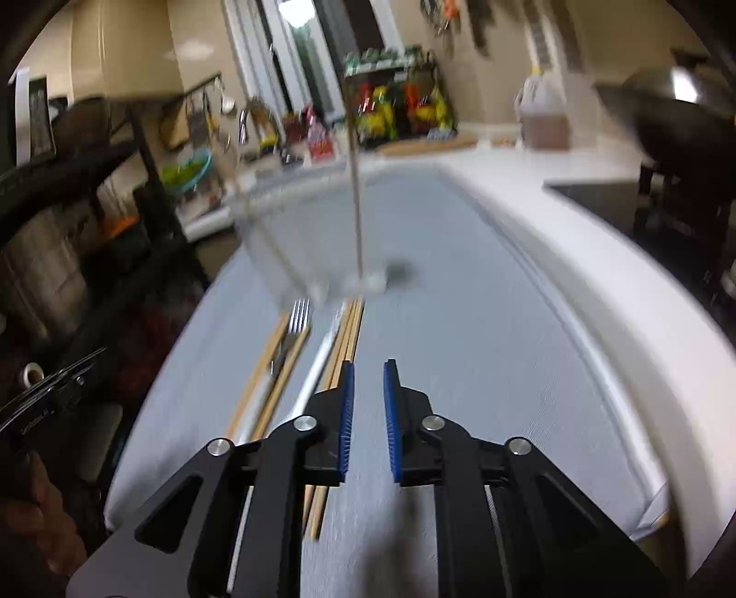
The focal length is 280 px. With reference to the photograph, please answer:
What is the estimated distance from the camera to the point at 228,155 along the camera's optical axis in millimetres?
1143

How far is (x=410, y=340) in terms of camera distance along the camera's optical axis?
253 millimetres

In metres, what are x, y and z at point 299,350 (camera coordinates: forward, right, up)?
(0.276, -0.069, -0.049)

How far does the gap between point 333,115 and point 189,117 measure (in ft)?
2.474

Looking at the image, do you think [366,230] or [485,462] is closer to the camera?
[485,462]

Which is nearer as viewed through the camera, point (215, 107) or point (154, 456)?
point (154, 456)

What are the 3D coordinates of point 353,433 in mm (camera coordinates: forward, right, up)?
(191, -11, -97)

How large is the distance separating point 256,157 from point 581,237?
47.44 inches

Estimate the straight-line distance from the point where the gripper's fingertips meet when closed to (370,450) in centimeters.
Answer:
8.3

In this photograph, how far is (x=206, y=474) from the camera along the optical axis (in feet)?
0.176

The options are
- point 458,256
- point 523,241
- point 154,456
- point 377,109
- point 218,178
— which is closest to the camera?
point 154,456

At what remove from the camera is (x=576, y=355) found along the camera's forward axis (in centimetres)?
18.4

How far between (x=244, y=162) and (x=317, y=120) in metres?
0.367

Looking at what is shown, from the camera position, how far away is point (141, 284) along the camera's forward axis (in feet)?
1.969

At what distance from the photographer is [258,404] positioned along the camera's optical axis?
0.221 metres

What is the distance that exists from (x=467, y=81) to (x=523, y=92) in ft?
0.778

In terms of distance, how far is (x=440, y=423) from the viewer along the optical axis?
3.06 inches

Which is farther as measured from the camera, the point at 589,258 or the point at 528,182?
the point at 528,182

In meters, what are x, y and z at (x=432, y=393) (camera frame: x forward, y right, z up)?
(0.203, 0.049, -0.070)

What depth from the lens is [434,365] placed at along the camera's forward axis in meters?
0.224

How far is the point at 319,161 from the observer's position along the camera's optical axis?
1143 millimetres

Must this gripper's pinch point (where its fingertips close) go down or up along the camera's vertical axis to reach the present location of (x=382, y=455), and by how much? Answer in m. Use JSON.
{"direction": "down", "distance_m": 0.069}

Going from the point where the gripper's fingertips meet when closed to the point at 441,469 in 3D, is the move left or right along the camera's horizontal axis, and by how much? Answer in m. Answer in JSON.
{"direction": "right", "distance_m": 0.018}

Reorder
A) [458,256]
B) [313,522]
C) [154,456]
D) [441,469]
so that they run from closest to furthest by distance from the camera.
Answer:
[441,469] → [313,522] → [154,456] → [458,256]

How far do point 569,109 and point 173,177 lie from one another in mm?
1504

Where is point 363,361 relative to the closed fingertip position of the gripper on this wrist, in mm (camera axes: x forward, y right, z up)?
(117, -5, -17)

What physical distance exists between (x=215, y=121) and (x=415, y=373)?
146.9 cm
